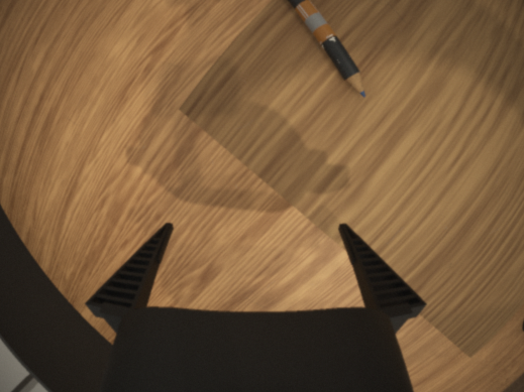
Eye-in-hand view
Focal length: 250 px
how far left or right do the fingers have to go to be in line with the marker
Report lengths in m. 0.044 m to the right
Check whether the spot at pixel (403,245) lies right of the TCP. yes
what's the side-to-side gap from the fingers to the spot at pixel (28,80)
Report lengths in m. 0.258 m to the left
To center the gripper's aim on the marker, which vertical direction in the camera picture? up
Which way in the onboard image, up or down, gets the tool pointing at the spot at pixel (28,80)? up
